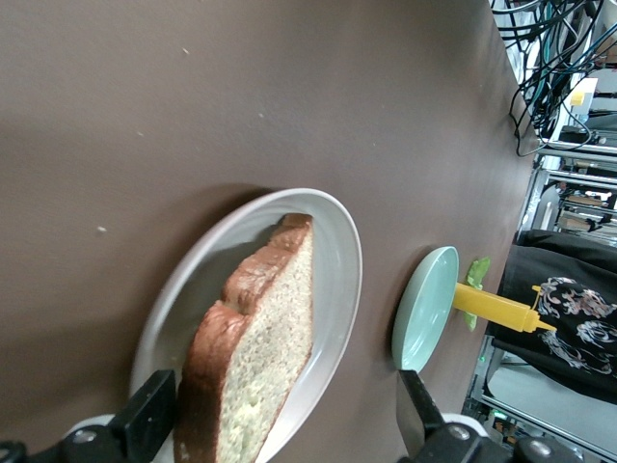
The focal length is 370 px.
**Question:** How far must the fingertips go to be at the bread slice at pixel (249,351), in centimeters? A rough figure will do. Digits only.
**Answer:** 2

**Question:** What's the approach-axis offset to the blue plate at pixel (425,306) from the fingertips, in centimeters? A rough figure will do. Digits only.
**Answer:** 40

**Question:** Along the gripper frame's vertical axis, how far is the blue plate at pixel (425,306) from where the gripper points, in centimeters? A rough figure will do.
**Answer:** down 8

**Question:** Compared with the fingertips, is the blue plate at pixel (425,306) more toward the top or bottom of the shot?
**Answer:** top

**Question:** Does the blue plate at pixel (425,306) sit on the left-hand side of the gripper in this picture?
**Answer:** no

